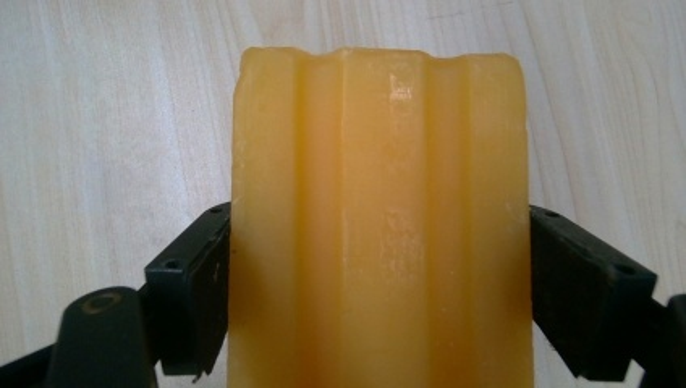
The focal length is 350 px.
- When you look at this photo, can you tell me which of the two, point (214, 136) or point (356, 295), is positioned farther away from the camera that took it? Reply in plain English.
- Point (214, 136), it's more distant.
- Looking at this photo, is point (520, 188) or point (589, 75) farther from where the picture was taken? Reply in plain English.
- My answer is point (589, 75).
- Please determine how far apart point (408, 295) and point (589, 75) are. Reply in plain English.
- My estimate is 17.2cm.
- Distance, point (127, 188) to point (356, 295)? Reply in plain English.
- It comes to 14.3cm.
- Judging from the image, how far is point (36, 275) from point (520, 188)? Reply in plain English.
- Estimated: 20.4cm.
- Compare the depth of point (408, 295) and point (36, 275); which is closer to the camera? Reply in plain English.
- Point (408, 295) sits closer.
- From where this photo was taken, how far away is point (127, 188)? Reply in plain English.
- The camera is 16.6cm from point (127, 188).
